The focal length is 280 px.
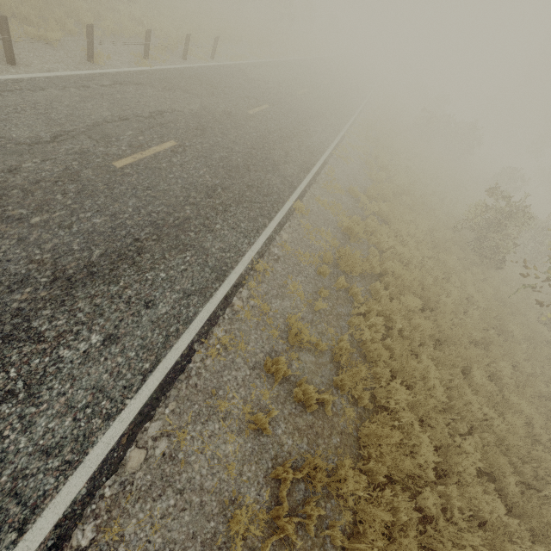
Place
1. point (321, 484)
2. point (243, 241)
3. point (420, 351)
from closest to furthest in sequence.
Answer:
1. point (321, 484)
2. point (243, 241)
3. point (420, 351)

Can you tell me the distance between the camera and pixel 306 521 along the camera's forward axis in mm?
3688

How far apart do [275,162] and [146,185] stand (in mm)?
5174

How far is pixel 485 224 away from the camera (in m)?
13.4

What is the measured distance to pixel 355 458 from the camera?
4.91m

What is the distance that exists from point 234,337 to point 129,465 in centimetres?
238

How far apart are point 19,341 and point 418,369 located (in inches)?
299

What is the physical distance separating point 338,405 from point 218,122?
9.67 metres

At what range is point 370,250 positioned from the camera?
9.48m

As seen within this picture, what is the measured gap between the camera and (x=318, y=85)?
20.9 metres

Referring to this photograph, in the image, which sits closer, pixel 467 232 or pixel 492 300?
pixel 492 300

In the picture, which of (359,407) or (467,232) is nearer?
(359,407)

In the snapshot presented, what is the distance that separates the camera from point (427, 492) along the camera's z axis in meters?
4.89

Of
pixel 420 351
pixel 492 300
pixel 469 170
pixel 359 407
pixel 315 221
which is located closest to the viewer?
pixel 359 407

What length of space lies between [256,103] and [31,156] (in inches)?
394

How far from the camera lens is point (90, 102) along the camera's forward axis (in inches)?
290

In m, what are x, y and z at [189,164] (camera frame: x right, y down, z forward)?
(-2.34, -3.02, 7.51)

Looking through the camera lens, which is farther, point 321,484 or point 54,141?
point 54,141

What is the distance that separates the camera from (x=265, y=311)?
19.2 ft

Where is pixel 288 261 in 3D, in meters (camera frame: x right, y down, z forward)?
(0.35, -0.38, 7.30)

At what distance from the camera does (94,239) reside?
4891 mm
